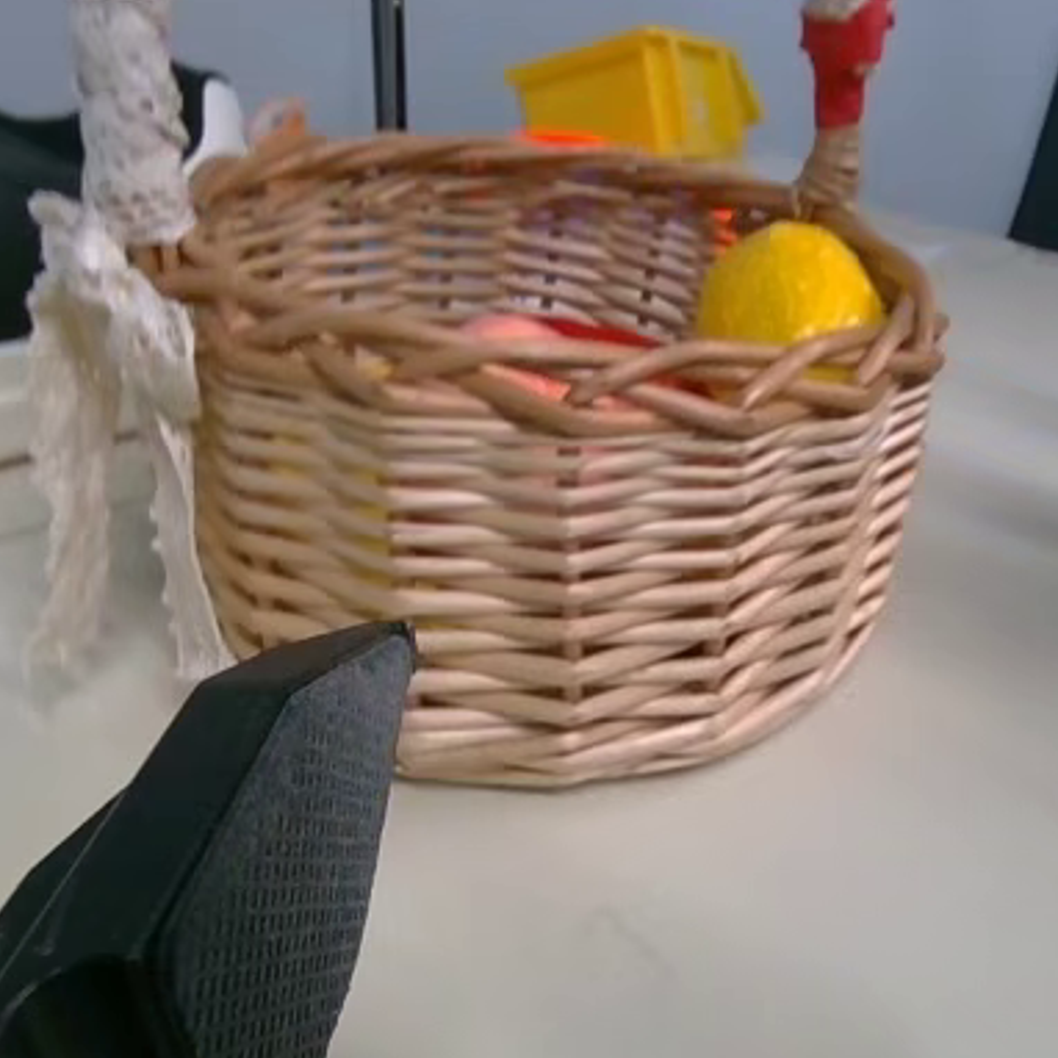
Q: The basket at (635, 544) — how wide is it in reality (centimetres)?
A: 16.1 cm.
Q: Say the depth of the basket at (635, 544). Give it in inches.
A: 8.6 in.
